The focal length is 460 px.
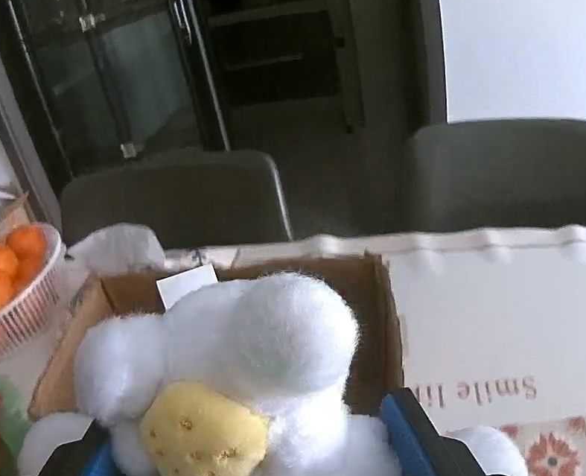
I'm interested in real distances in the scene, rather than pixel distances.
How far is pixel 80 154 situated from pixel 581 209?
166.8 cm

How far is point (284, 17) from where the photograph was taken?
9.507 feet

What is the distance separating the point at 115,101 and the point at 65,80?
0.22m

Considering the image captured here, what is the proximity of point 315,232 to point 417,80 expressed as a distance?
29.66 inches

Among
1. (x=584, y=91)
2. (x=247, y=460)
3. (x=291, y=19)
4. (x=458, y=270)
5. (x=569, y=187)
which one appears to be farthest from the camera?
(x=291, y=19)

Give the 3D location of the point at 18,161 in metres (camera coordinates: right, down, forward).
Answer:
(-1.056, -0.321, 1.546)

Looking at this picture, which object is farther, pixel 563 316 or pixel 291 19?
pixel 291 19

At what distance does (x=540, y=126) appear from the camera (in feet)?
2.01

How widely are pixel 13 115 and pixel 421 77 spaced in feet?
4.83

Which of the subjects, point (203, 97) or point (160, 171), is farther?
point (203, 97)

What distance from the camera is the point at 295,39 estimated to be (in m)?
2.98

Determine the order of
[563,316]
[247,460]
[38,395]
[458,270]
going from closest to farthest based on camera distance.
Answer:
[247,460] → [38,395] → [563,316] → [458,270]

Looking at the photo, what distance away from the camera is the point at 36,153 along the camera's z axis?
63.43 inches

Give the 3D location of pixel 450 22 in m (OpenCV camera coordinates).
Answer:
(0.454, -0.618, 1.157)

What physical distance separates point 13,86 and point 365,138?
1.36 m

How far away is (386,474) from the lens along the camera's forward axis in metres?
0.09

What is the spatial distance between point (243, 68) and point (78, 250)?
2.88 meters

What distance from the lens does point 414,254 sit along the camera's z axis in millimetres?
569

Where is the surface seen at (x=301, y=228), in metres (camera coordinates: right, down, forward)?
(0.035, -0.041, 1.931)

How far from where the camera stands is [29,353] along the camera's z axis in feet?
1.70

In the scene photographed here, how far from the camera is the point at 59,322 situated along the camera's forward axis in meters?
0.56

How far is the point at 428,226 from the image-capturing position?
2.059 ft

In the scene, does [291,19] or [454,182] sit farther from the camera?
[291,19]
